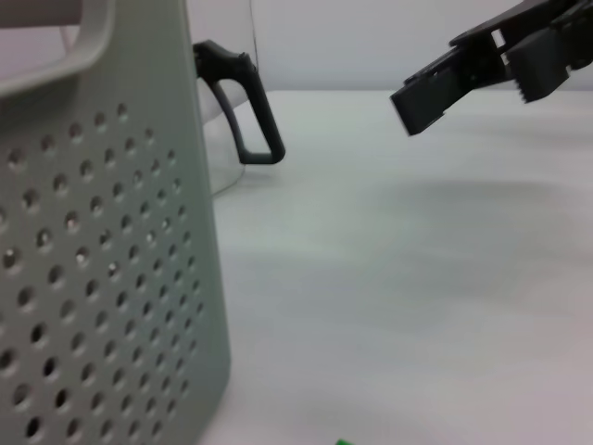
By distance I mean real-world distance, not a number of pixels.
1. Tell me the distance between point (354,89) and point (206,56). Roughly is fine.
16 in.
2. Length of the straight line joining point (297,340) and point (573,218)? Roughly is fine.
9 in.
3. Point (164,74) — depth? Roughly is fine.
7 in.
4. In this picture, how far from the camera is point (445,170)? Roughly is fine.
19 in.
5. At what distance from the camera does point (553,154) appear? Roughly is fine.
19 in.
6. Compared with point (354,89), is point (206,56) farther from the camera? (yes/no)
No.
